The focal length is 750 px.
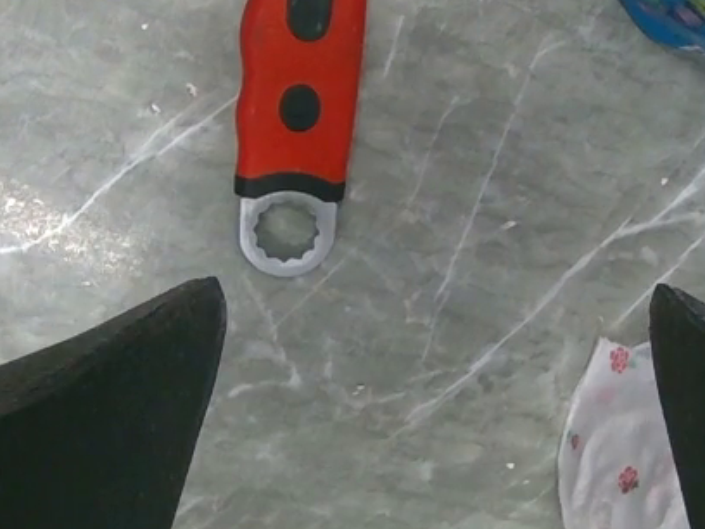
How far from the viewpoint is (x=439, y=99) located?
0.245 m

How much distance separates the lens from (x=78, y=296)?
9.89 inches

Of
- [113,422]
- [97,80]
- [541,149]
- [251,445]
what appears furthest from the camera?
[251,445]

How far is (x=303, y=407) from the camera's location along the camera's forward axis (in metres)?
0.274

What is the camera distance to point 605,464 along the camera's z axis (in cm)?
26.1

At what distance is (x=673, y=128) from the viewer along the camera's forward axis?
10.19 inches

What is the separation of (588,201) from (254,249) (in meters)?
0.119

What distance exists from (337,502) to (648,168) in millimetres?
170

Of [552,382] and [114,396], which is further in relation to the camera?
[552,382]

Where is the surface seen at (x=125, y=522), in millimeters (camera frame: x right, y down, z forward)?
(-32, 37, 116)

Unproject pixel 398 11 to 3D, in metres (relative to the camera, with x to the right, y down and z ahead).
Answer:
(0.015, -0.081, 0.234)

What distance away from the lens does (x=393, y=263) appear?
26.2 centimetres

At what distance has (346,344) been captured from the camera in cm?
26.9

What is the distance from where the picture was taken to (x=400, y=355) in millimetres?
273

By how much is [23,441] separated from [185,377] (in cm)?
4.7

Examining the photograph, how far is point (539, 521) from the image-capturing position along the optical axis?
1.002ft

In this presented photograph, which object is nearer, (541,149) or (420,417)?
(541,149)

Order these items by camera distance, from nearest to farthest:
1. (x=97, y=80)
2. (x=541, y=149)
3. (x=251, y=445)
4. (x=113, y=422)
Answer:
1. (x=113, y=422)
2. (x=97, y=80)
3. (x=541, y=149)
4. (x=251, y=445)

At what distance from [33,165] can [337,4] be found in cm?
10.3

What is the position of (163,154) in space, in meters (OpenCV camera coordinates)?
(-0.057, -0.034, 0.240)

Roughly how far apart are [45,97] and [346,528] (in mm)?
184

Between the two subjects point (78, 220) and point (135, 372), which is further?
point (78, 220)

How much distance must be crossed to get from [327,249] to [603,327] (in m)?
0.114
